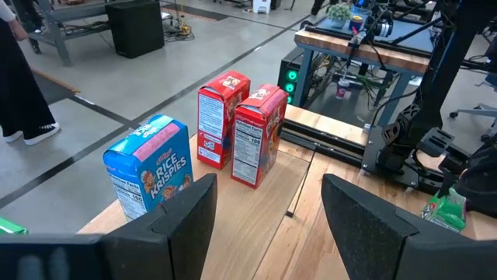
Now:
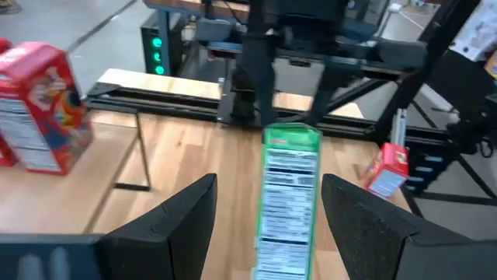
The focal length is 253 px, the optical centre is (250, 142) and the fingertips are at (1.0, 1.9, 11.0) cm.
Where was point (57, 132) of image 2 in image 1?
[266, 155]
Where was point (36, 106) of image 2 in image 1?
[265, 134]
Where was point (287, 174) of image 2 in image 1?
out of view
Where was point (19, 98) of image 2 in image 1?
[262, 127]
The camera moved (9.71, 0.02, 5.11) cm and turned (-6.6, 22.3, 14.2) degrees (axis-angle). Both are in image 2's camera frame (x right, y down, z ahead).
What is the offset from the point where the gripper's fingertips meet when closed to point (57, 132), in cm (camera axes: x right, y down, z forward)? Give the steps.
In image 1: (266, 155)
Lens distortion: small
Corrected for the turn = (266, 155) rotated by (6.6, -22.3, -14.2) degrees = (165, 134)
Parallax in x = 165 - 57 = 108 px
Pixels from centre = 165 - 250 = -85 px
Depth = (focal length × move right - pixels from centre × move ahead) / parallax = (253 × 9.71 - (-85) × 5.11) / 108 = (2456.63 - (-434.35)) / 108 = 2890.98 / 108 = 26.8 cm
Right of the camera ≈ -20.7 cm
Down from the camera ≈ -1.0 cm
Offset = (right, down, depth) - fingertips = (-20.7, -1.0, 26.8) - (1.0, 1.9, 11.0) = (-21.7, -2.9, 15.8) cm
Would the fingertips close on that exact spot? no
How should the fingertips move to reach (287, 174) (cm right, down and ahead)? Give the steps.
In image 1: out of view, so can't triangulate
Depth ≈ 17.9 cm
Right of the camera = (x - centre x) × depth / focal length = (287 - 250) × 17.9 / 253 = 2.6 cm
Down from the camera = (y - centre y) × depth / focal length = (174 - 142) × 17.9 / 253 = 2.3 cm
Offset = (right, down, depth) - fingertips = (2.6, 2.3, 17.9) - (1.0, 1.9, 11.0) = (1.6, 0.4, 6.9) cm
Would the fingertips close on that exact spot? no
